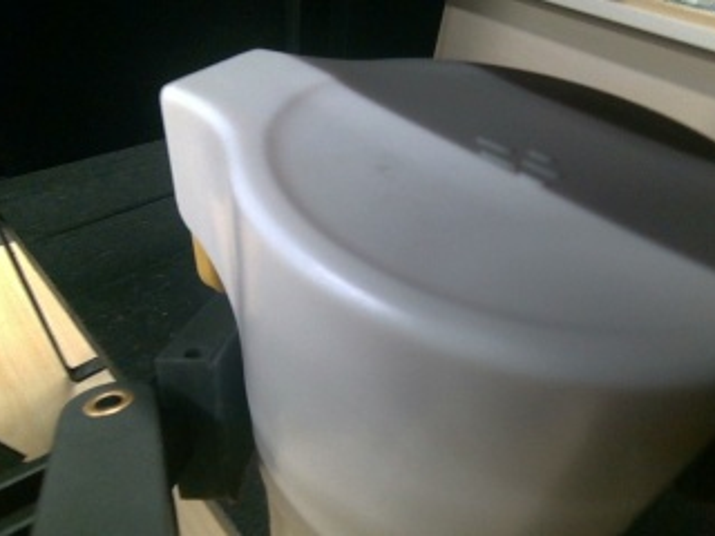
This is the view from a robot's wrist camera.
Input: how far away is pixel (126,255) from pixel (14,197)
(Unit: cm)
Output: about 14.5 centimetres
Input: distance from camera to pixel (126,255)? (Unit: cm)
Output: about 42.3 centimetres
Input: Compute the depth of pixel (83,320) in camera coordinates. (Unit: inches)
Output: about 14.4 inches
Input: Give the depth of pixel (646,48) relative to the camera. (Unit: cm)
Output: about 112.6 centimetres
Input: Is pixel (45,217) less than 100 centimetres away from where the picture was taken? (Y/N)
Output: Y
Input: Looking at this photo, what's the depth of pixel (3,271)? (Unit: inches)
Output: about 16.1 inches
